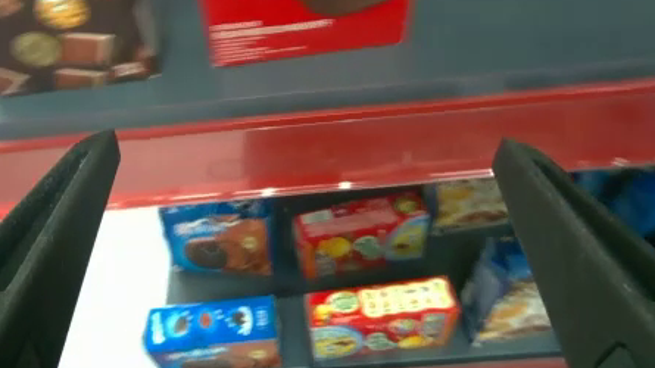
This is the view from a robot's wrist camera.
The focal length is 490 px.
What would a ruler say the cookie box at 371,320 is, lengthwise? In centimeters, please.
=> 14.6
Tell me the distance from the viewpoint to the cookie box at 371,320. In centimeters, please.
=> 47.4
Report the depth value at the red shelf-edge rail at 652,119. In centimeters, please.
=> 22.8
